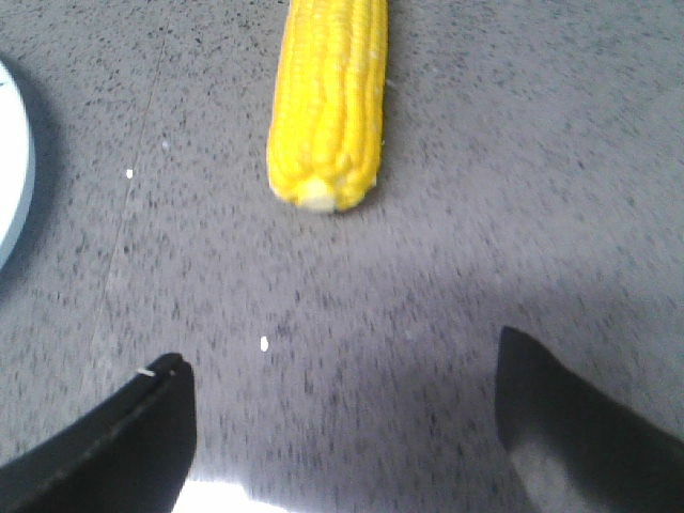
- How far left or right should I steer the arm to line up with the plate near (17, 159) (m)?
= 0.153 left
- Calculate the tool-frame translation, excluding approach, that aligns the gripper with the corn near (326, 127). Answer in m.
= 0.009 left; 0.041 up
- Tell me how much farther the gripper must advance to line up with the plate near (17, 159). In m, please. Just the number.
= 0.146
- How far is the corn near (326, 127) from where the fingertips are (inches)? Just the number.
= 4.8
